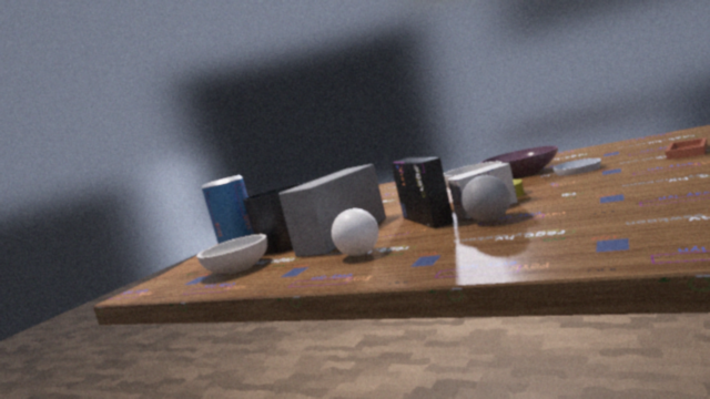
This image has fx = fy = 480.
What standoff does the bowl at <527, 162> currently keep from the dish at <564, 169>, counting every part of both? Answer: 21 mm
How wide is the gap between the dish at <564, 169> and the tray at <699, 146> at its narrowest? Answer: 87 mm
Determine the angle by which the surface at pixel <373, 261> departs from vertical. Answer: 90°
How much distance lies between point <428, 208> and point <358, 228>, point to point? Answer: 115 mm
